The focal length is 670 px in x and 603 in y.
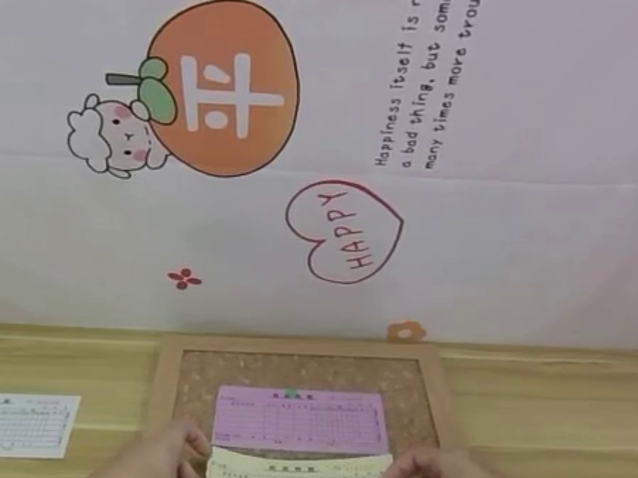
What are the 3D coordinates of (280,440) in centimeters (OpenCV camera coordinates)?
(-3.5, 20.6, 59.8)

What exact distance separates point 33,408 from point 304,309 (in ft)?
0.977

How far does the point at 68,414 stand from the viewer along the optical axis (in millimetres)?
615

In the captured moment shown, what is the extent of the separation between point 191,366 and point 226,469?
0.159m

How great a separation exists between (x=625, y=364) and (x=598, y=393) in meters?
0.081

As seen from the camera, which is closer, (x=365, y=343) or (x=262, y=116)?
(x=262, y=116)

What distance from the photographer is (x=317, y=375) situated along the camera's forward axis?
0.683m

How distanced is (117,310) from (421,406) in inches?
13.44

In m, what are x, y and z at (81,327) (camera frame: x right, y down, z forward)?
(-0.268, 0.110, 0.733)

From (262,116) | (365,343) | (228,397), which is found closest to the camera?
(262,116)

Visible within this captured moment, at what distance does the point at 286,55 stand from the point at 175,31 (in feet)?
0.282

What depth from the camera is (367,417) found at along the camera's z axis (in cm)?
63.7

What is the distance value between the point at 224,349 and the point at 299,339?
85mm

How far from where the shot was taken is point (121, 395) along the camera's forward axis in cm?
64.8

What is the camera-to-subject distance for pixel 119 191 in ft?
2.004

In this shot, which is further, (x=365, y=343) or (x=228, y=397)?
(x=365, y=343)

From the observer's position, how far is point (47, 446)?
57.7 cm

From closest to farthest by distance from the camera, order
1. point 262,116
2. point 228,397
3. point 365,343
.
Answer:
point 262,116 → point 228,397 → point 365,343

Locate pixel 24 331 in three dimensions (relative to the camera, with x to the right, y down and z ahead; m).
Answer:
(-0.333, 0.114, 0.728)

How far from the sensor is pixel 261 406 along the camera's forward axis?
0.635m

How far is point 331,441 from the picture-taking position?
0.605 m

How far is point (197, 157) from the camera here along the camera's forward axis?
594 mm
